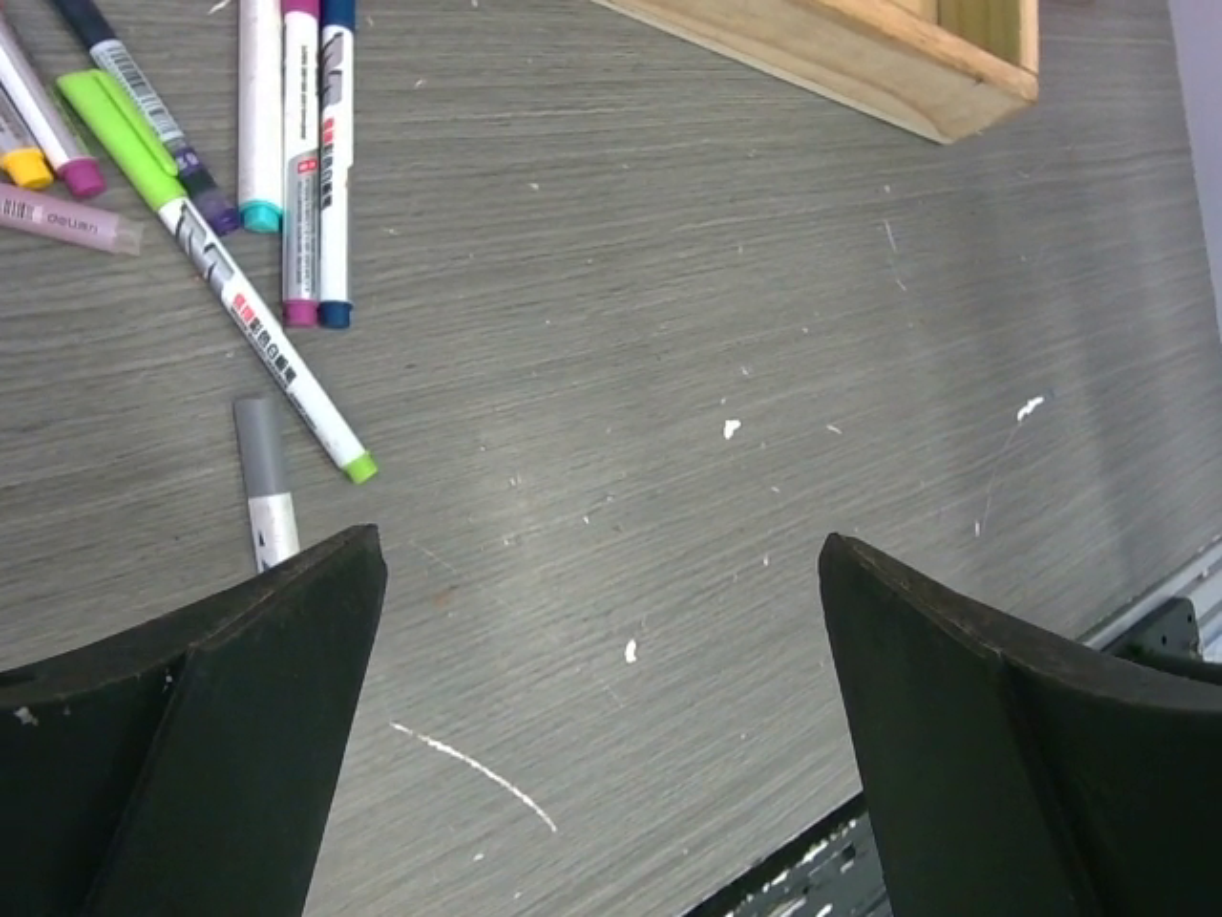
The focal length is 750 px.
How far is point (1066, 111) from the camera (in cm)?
48.8
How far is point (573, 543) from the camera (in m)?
0.291
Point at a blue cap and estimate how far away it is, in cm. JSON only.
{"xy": [333, 314], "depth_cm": 24.2}
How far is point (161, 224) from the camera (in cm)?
22.5
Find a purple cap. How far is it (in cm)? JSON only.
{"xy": [83, 176], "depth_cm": 20.7}
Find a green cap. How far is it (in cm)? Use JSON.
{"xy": [100, 100], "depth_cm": 20.9}
